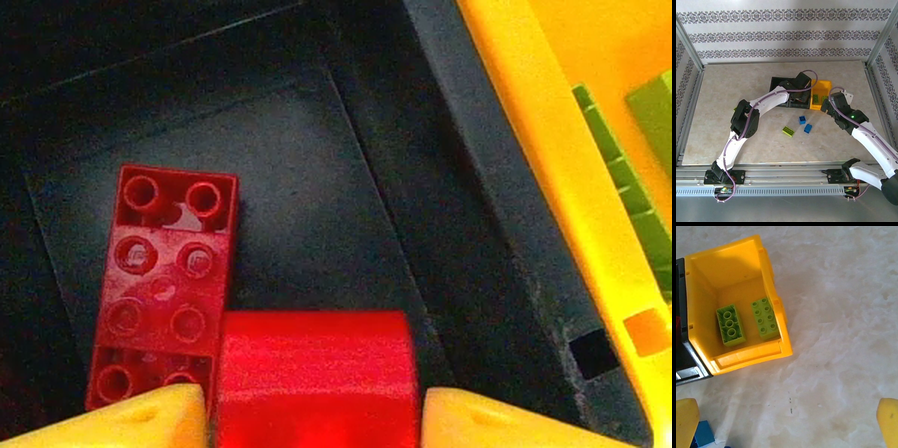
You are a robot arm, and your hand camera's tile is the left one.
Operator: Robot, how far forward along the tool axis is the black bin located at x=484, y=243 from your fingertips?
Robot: Looks like 0.03 meters.
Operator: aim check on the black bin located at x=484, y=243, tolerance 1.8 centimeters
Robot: Nope.
